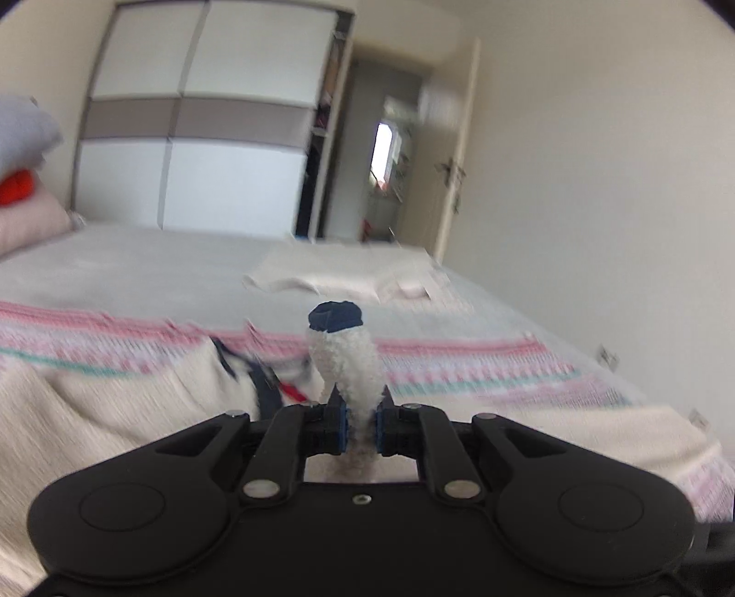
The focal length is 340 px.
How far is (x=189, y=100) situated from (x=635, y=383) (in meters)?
2.607

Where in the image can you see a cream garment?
[349,271]

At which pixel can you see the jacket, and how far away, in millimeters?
(349, 362), 125 millimeters

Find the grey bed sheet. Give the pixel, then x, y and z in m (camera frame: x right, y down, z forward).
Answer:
(138, 266), at (-0.536, -0.106, 0.702)

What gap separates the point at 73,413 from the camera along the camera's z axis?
22.0 centimetres

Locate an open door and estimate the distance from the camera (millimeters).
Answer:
[454, 151], 1888 millimeters

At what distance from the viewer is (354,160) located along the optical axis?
3.548 m

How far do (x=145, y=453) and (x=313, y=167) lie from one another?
2083mm

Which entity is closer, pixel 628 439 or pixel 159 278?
pixel 628 439

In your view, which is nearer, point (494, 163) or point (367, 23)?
point (494, 163)

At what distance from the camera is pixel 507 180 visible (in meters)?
1.605

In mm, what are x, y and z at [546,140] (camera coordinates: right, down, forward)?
(915, -823, 1326)

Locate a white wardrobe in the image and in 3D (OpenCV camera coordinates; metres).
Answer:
[206,115], at (-0.885, -1.138, 1.618)

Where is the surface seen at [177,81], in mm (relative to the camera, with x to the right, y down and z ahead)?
(-1081, -1364, 1487)

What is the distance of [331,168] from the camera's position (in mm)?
3516

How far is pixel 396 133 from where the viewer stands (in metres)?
3.833

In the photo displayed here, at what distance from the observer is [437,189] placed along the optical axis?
2.079 metres

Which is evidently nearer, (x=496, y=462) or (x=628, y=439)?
(x=496, y=462)

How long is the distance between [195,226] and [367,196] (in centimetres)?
232.0

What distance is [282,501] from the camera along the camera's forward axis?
57mm

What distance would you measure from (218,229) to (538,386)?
1.893 m

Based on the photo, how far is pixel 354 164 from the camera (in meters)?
3.563
